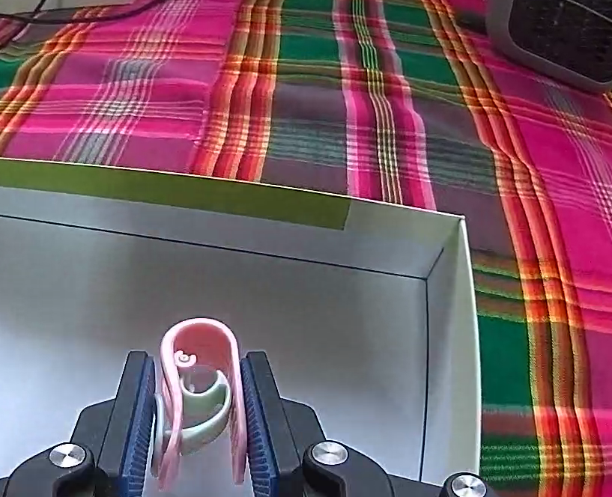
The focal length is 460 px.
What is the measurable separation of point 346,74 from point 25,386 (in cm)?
22.2

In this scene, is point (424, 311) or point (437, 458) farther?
point (424, 311)

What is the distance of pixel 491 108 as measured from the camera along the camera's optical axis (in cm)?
25.1

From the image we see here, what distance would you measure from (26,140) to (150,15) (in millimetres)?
150

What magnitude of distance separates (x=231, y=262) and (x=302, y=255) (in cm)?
2.5

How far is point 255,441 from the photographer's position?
0.295 feet

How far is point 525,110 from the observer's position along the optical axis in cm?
25.6

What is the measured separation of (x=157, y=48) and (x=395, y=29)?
165mm

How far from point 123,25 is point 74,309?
226 mm

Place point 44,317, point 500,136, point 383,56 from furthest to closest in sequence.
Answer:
1. point 383,56
2. point 500,136
3. point 44,317

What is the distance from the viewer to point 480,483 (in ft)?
0.24

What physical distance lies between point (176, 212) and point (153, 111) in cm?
8.9

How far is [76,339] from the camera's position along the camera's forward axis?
0.454ft

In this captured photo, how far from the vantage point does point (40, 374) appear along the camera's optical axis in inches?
5.08

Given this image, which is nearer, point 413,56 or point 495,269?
point 495,269

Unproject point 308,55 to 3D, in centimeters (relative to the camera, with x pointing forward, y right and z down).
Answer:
(26.1, 0.6, -11.5)

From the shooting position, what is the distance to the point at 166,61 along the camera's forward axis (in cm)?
24.6

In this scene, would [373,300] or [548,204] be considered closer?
[373,300]

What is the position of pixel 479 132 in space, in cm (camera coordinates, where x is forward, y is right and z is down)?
(23.3, 9.6, -6.1)

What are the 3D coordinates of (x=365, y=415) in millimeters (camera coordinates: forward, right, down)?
(137, 20, 51)

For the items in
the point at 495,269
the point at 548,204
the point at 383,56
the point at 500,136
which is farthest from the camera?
the point at 383,56

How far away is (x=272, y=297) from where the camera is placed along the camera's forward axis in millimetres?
157

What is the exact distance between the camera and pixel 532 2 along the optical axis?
251 mm
